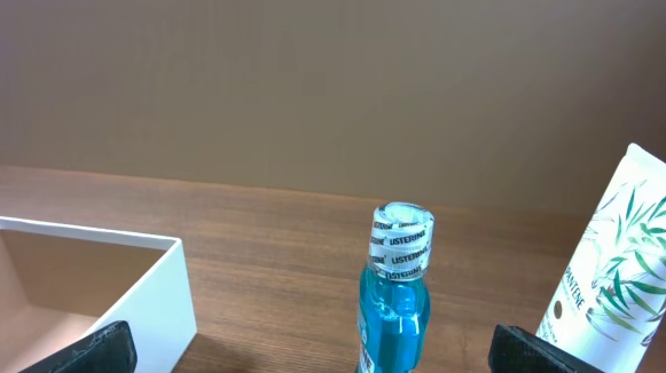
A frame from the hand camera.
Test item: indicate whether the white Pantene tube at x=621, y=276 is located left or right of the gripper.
right
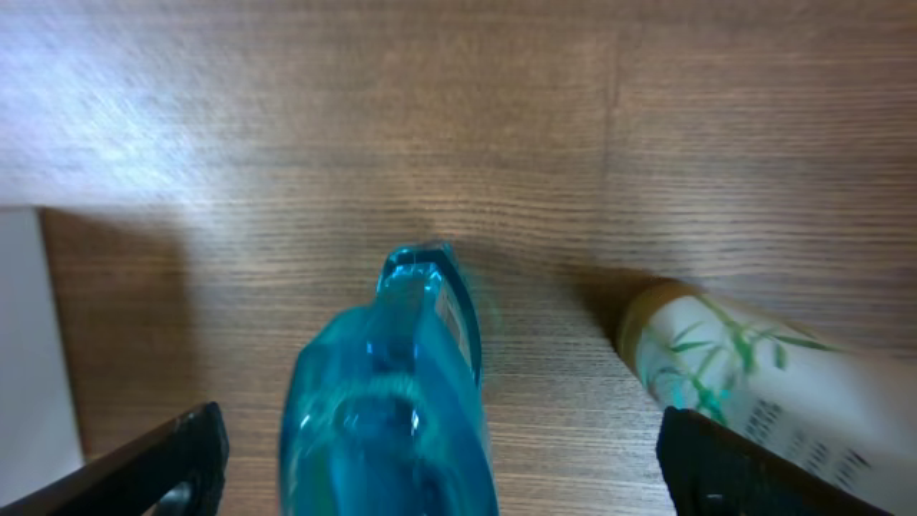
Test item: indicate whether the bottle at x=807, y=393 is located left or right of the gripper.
right
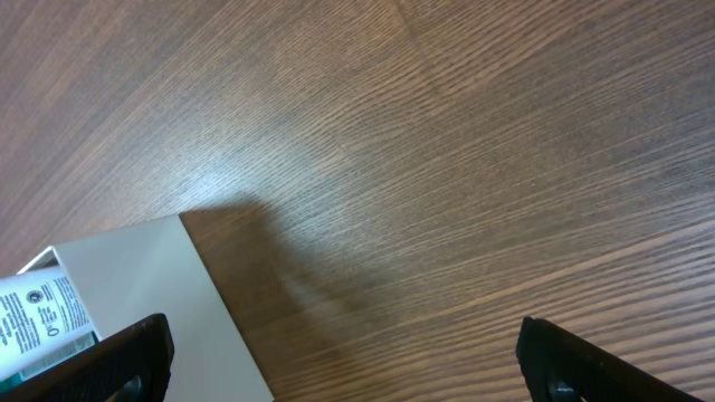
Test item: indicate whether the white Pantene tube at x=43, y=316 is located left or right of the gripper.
left
